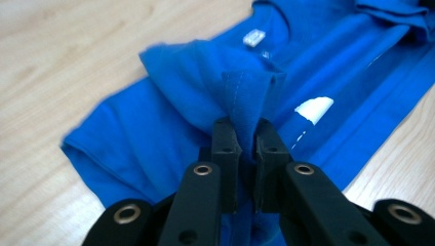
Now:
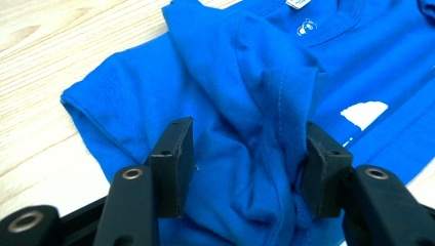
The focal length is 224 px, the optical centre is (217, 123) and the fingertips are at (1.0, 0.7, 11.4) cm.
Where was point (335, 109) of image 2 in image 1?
[291, 107]
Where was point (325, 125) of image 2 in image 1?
[282, 122]
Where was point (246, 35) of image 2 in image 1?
[207, 53]
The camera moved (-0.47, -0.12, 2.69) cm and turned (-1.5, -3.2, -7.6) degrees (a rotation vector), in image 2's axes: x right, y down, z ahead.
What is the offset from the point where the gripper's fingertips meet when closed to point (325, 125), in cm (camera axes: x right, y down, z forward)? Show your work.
In image 1: (282, 122)
Lens distortion: small
With the camera's turn undone = (282, 122) rotated by (1.5, 3.2, 7.6) degrees = (296, 126)
Shift in x = 296 - 325 = -29 px
Pixels from centre = 296 - 217 = 79 px
Depth = (focal length * move right - pixels from centre * move ahead) / shift = (224 * (-0.47) - 79 * 2.69) / (-29) = (-105.28 - 212.51) / (-29) = -317.79 / (-29) = 11.0 cm
Right of the camera = (x - centre x) * depth / focal length = (325 - 217) * 11.0 / 224 = 5.3 cm
Down from the camera = (y - centre y) * depth / focal length = (125 - 123) * 11.0 / 224 = 0.1 cm
From the fingertips = (right, down, depth) - fingertips = (5.3, 0.1, 11.0) - (1.0, 0.7, 11.4) = (4.3, -0.6, -0.4) cm
Is that point where the fingertips would close? maybe
